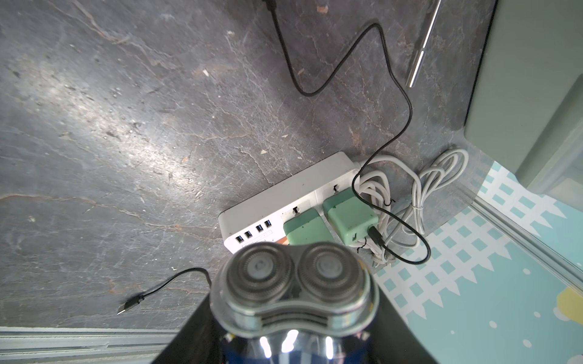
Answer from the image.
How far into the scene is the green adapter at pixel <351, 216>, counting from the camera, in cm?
20.6 cm
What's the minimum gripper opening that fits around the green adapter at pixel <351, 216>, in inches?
1.6 in
